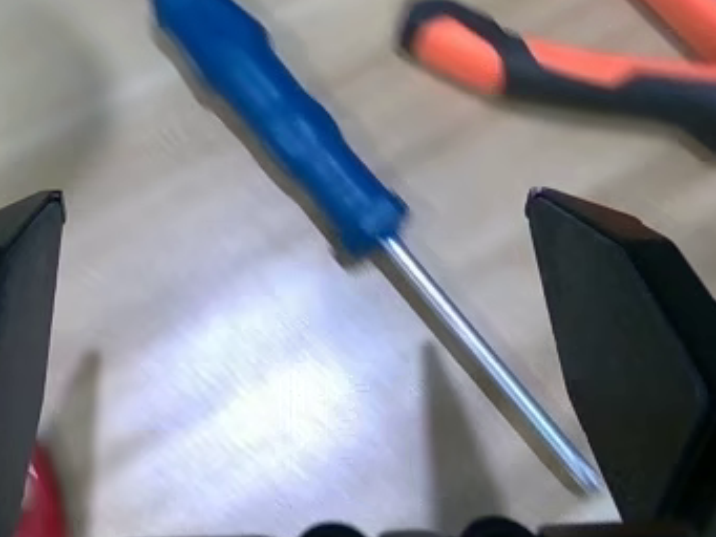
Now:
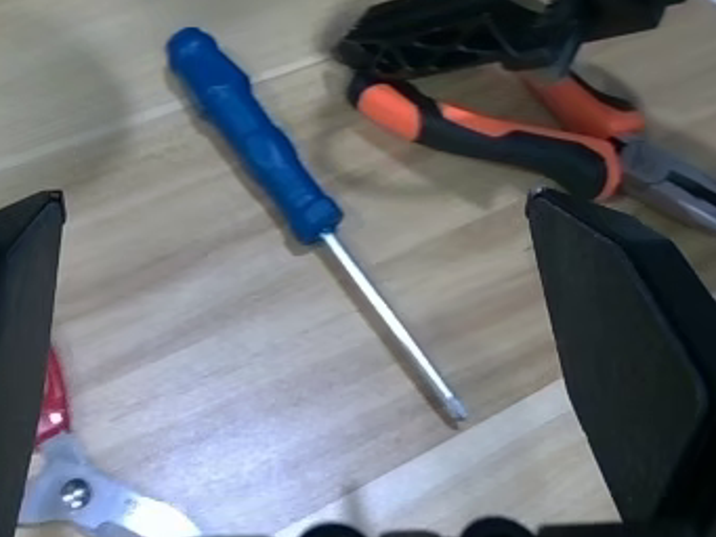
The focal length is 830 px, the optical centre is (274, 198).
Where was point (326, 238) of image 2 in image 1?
[385, 242]
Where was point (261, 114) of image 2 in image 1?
[283, 76]
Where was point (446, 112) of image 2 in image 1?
[537, 51]
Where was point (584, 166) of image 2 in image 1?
out of view
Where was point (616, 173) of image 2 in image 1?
out of view
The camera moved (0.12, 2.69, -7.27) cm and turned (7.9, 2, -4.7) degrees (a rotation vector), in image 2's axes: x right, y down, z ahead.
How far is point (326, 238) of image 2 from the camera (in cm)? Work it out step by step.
Same point in image 1: (385, 242)
Lens distortion: small
Corrected for the turn = (385, 242) rotated by (-7.9, -2, 4.7) degrees = (349, 366)
Disparity in y = 366 - 238 = 128 px
Pixels from centre = 366 - 198 = 168 px
Depth = (focal length * move down - pixels from centre * move ahead) / disparity = (830 * 2.69 - 168 * (-7.27)) / 128 = (2232.7 - (-1221.36)) / 128 = 3454.06 / 128 = 27.0 cm
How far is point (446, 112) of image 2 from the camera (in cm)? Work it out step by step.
Same point in image 1: (537, 51)
Lens distortion: small
Corrected for the turn = (537, 51) rotated by (-7.9, -2, 4.7) degrees = (509, 188)
Disparity in y = 188 - 112 = 76 px
Pixels from centre = 188 - 198 = -10 px
Depth = (focal length * move down - pixels from centre * move ahead) / disparity = (830 * 2.69 - (-10) * (-7.27)) / 76 = (2232.7 - 72.7) / 76 = 2160 / 76 = 28.4 cm
